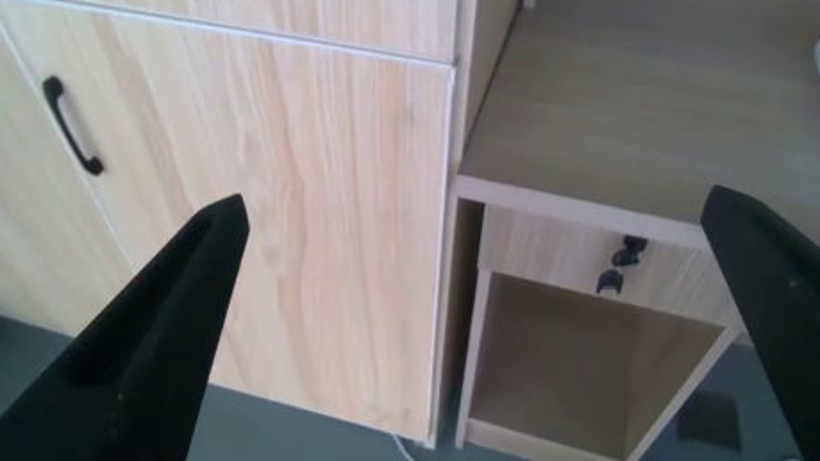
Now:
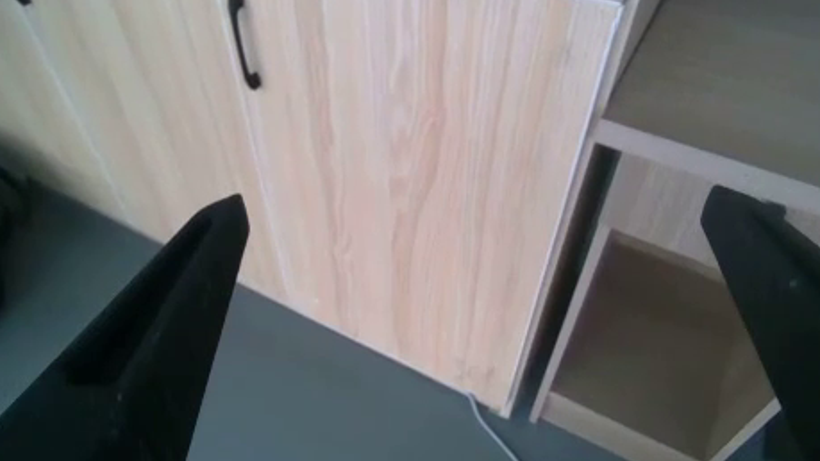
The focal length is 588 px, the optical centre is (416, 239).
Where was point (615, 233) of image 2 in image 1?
[496, 275]
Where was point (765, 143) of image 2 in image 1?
[618, 178]
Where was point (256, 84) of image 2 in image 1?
[97, 169]
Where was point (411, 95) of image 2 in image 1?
[264, 167]
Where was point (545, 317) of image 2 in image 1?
[448, 354]
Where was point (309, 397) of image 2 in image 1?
out of view
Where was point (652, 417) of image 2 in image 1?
[570, 425]
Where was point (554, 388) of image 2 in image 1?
[472, 415]
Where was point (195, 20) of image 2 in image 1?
[14, 109]
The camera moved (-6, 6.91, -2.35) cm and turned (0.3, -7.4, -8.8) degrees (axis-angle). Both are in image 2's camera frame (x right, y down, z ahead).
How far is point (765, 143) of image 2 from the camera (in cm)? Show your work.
In image 1: (618, 178)
Lens distortion: small
With the camera's turn undone = (618, 178) rotated by (-0.3, 7.4, 8.8) degrees = (714, 217)
Shift in y = 217 − 143 = 74 px
Pixels from centre = 217 − 239 = -22 px
Depth = (focal length × move down − pixels from centre × move ahead) / shift = (588 × 6.91 − (-22) × (-2.35)) / 74 = (4063.08 − 51.7) / 74 = 4011.38 / 74 = 54.2 cm
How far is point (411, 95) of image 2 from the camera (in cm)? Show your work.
In image 1: (264, 167)
Lens distortion: small
With the camera's turn undone = (264, 167) rotated by (-0.3, 7.4, 8.8) degrees = (355, 156)
Shift in y = 156 − 95 = 61 px
Pixels from centre = 156 − 239 = -83 px
Depth = (focal length × move down − pixels from centre × move ahead) / shift = (588 × 6.91 − (-83) × (-2.35)) / 61 = (4063.08 − 195.05) / 61 = 3868.03 / 61 = 63.4 cm
